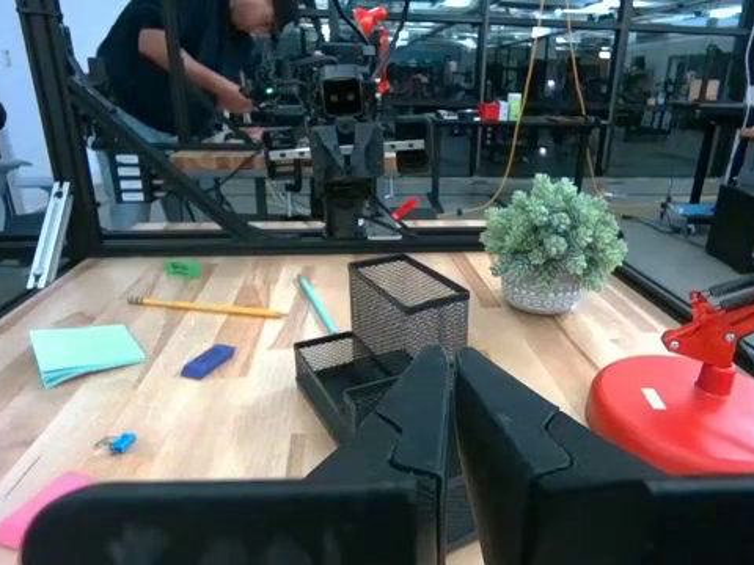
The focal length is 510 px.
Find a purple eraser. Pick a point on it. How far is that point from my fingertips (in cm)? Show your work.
Where the fingertips would meet: at (462, 367), depth ≈ 10.9 cm
Purple eraser: at (220, 352), depth ≈ 47.8 cm
Ahead = object depth − fingertip depth = 47.8 − 10.9 = 36.9 cm
Right of the fingertips ≈ -19.0 cm
Down from the fingertips ≈ 4.9 cm
Total distance = √(ahead² + right² + down²) = √(36.9² + (-19.0)² + 4.9²) = 41.8 cm
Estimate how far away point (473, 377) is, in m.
0.091
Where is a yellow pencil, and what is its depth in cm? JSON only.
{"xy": [220, 308], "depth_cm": 56.8}
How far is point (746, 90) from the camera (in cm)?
371.8
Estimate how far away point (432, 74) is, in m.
4.259
